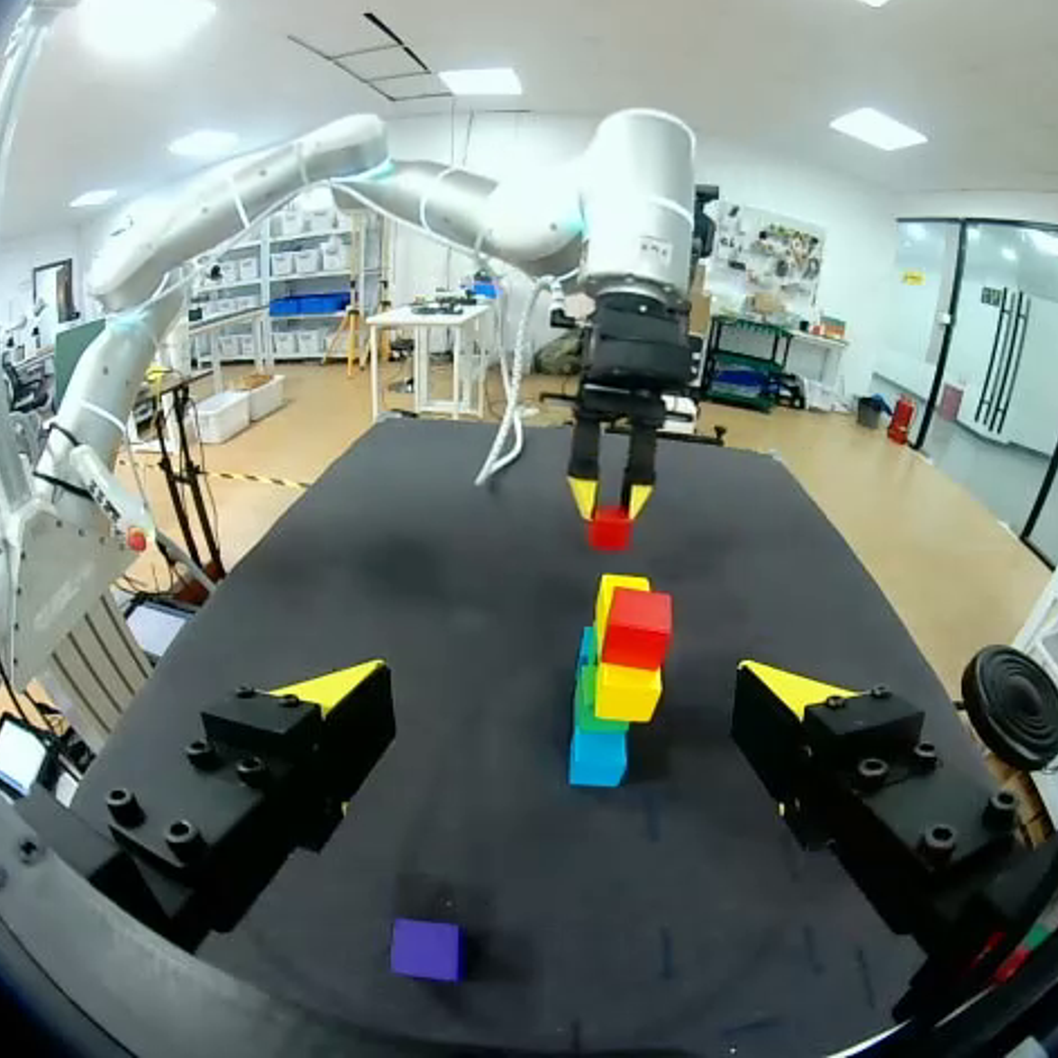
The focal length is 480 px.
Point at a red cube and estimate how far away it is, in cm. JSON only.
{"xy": [639, 621], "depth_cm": 22.2}
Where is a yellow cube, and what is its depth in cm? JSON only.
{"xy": [627, 692], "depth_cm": 22.6}
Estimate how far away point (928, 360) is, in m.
3.441
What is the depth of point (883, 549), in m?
2.025
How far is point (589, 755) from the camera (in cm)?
24.3
